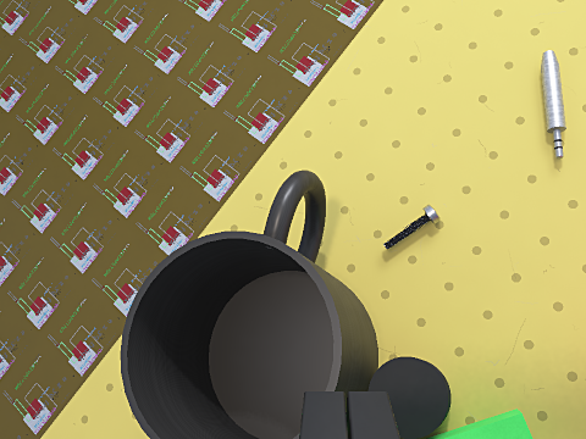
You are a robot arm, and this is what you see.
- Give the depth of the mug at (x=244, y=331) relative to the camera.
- The distance between the lens and the mug at (x=244, y=331) is 30.9 cm.
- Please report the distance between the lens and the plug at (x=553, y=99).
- The camera is separated from the plug at (x=553, y=99) by 28.8 cm.
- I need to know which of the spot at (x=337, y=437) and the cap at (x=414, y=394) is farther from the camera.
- In terms of distance to the camera, between the spot at (x=337, y=437) and the cap at (x=414, y=394) the larger belongs to the cap at (x=414, y=394).
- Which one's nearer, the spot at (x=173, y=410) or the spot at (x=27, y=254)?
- Out of the spot at (x=173, y=410) and the spot at (x=27, y=254), closest to the camera is the spot at (x=173, y=410).
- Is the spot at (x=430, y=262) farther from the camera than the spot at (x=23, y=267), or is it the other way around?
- In terms of distance to the camera, between the spot at (x=430, y=262) and the spot at (x=23, y=267) the larger belongs to the spot at (x=23, y=267).
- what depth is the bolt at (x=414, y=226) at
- The range from the camera to the bolt at (x=414, y=226) is 29.4 cm.
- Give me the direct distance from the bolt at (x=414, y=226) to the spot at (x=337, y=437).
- The bolt at (x=414, y=226) and the spot at (x=337, y=437) are 16.9 cm apart.
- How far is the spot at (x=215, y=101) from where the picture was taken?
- In camera coordinates, the spot at (x=215, y=101) has a depth of 134.2 cm.
